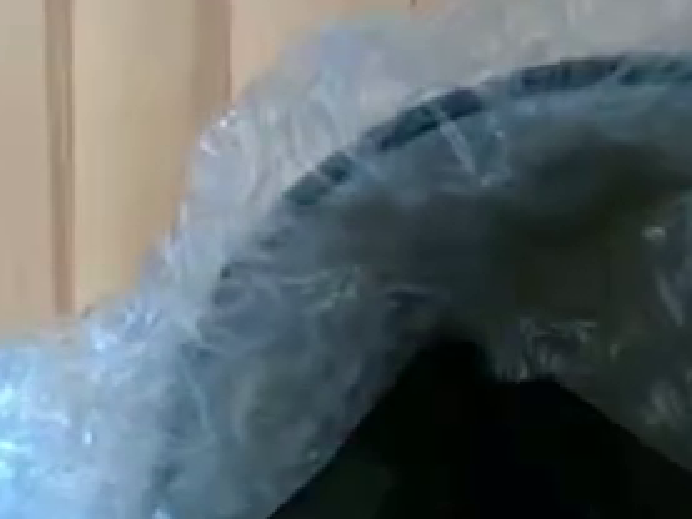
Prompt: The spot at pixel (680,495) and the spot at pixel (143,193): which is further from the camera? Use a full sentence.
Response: Of the spot at pixel (680,495) and the spot at pixel (143,193), the more remote from the camera is the spot at pixel (143,193).

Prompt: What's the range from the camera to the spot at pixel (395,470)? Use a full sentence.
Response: From the viewpoint of this photo, the spot at pixel (395,470) is 7 centimeters away.

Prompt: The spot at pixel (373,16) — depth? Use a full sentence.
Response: The depth of the spot at pixel (373,16) is 16 centimeters.

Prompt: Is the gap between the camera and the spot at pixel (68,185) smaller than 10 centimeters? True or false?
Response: False

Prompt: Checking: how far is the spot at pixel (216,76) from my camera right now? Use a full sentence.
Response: Along the camera's viewing axis, the spot at pixel (216,76) is 17 centimeters out.

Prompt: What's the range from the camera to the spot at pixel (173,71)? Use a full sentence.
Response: The depth of the spot at pixel (173,71) is 17 centimeters.

